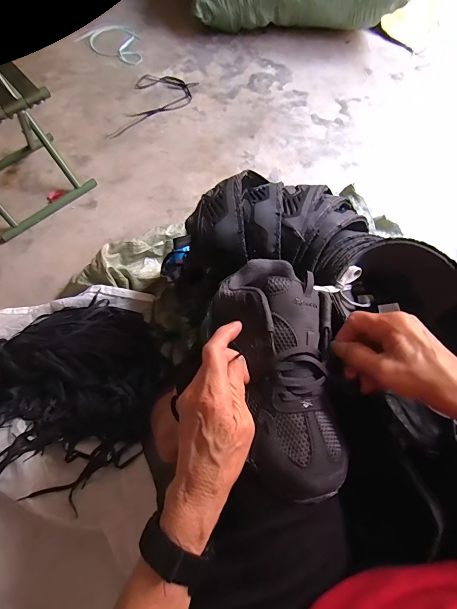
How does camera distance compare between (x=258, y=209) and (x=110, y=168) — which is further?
(x=110, y=168)

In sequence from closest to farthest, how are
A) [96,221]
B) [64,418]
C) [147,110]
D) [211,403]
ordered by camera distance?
[211,403] → [64,418] → [96,221] → [147,110]

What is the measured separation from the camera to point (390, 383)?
0.885 feet

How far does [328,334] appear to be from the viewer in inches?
12.86

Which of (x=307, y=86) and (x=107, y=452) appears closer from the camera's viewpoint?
(x=107, y=452)

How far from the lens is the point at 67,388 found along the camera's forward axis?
0.66m

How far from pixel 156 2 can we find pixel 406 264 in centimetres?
156.3

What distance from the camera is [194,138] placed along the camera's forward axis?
1.06 metres

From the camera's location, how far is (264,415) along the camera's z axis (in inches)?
11.89

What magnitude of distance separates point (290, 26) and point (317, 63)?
16.2cm

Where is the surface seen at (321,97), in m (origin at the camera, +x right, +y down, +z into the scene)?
(0.333, -0.739, 1.153)

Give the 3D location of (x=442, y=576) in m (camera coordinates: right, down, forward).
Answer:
(0.170, 0.216, 0.256)

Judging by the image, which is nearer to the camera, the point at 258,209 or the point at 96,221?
the point at 258,209

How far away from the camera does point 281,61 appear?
3.985 ft

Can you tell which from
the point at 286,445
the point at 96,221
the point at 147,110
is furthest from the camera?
the point at 147,110

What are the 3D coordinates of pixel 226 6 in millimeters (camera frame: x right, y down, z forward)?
(-8, -1069, 1157)

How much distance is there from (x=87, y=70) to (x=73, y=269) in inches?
30.83

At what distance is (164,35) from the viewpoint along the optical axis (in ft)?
4.14

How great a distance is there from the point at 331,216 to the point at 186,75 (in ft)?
3.41

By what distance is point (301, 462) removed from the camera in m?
0.28

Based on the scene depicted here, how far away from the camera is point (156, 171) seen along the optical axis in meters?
1.01

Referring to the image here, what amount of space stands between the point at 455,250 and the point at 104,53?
4.574ft

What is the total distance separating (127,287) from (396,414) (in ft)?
2.07
